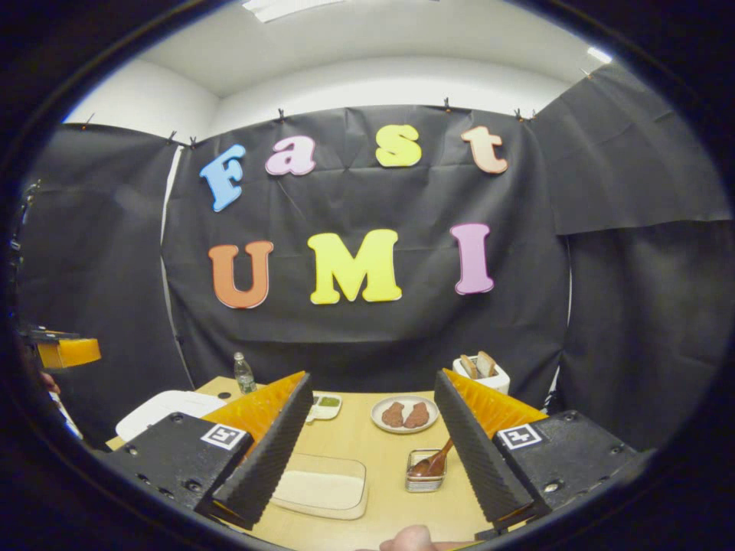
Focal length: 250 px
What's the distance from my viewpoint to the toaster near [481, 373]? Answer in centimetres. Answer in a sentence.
The distance between the lens and the toaster near [481, 373] is 60.0 centimetres.
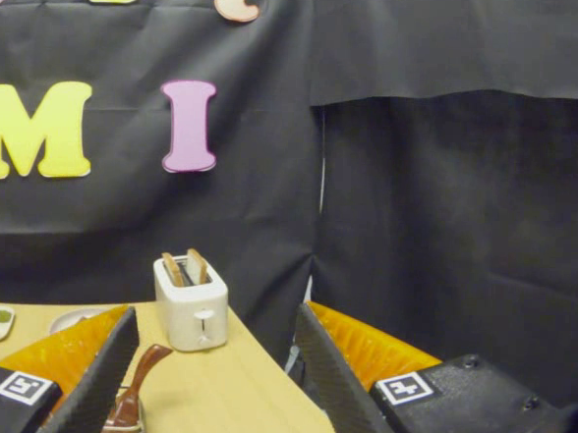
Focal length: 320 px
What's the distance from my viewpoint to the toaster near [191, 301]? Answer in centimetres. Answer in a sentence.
The distance between the lens and the toaster near [191, 301] is 53.2 centimetres.
